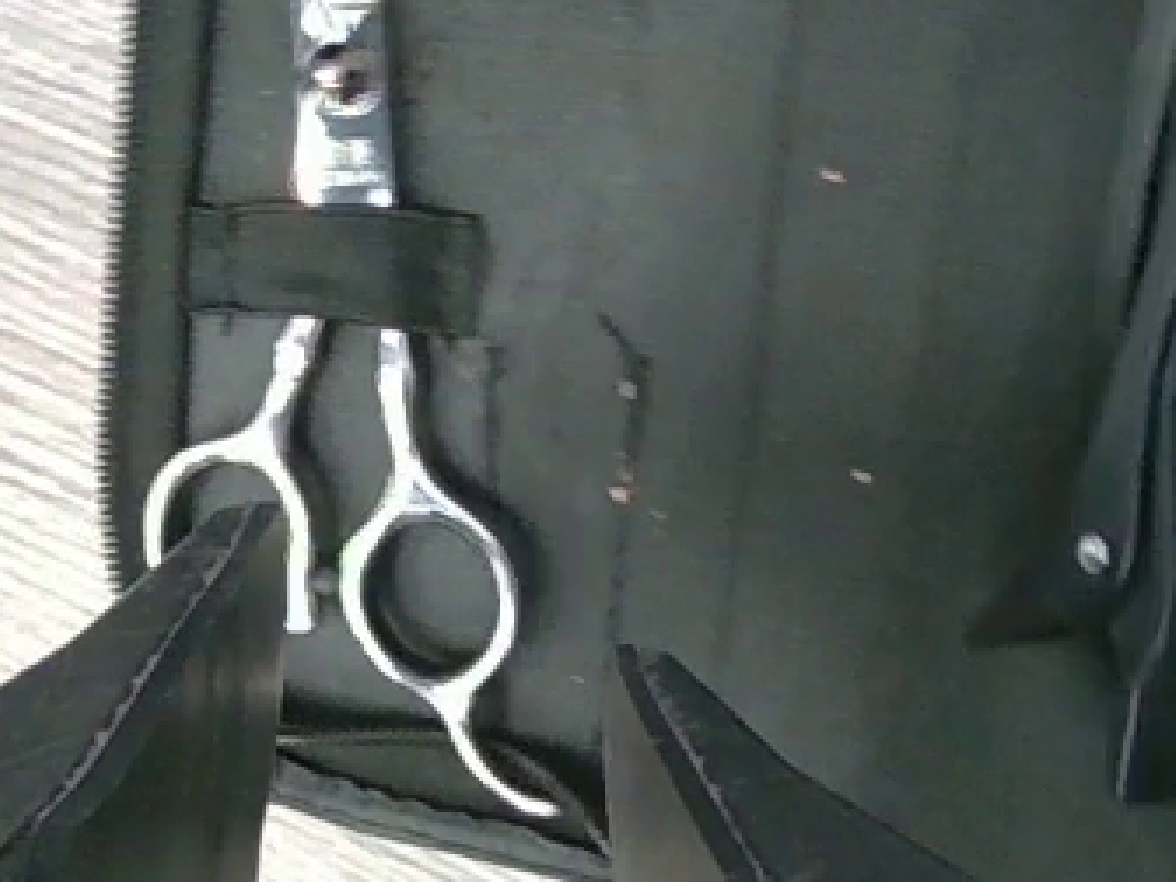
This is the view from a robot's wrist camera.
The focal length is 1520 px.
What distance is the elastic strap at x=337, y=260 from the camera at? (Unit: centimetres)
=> 19 cm from the camera.
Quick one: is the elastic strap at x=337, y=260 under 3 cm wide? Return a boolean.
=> True
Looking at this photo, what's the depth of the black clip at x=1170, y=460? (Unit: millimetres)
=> Its depth is about 160 mm.
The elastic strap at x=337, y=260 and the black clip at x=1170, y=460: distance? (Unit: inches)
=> 4 in
